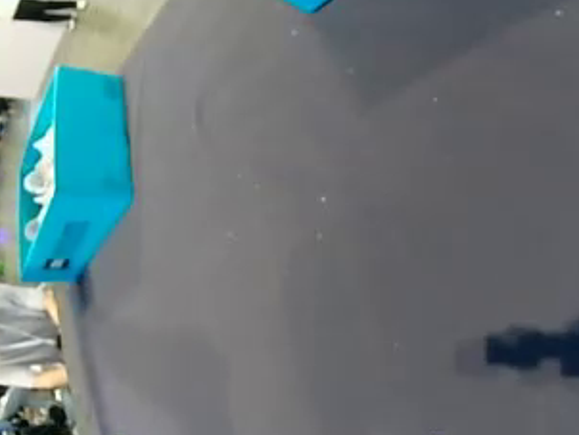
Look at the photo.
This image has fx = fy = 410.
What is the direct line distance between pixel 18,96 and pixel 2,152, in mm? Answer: It's about 1806 millimeters.
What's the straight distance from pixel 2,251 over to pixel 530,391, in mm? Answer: They're about 7929 millimeters apart.
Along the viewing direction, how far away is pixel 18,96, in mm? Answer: Maybe 5571 millimeters.
